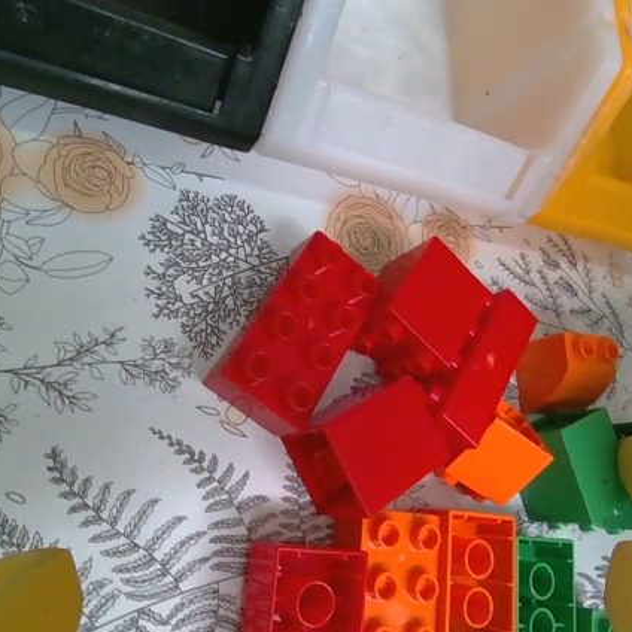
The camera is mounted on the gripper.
Q: In image coordinates, must the orange brick at (x=567, y=368) move up or down to reach the white bin at (x=464, y=108)?
A: Up.
Q: Left or right: which way does the green brick at (x=580, y=491) travel to reach the white bin at (x=464, y=108) in this shot?
A: Left.
Q: Along the image's horizontal axis, which side of the orange brick at (x=567, y=368) do the jaws fall on?
A: Left.
Q: Moving the green brick at (x=580, y=491) toward the white bin at (x=464, y=108): up or down, as seen in the picture?
A: Up.
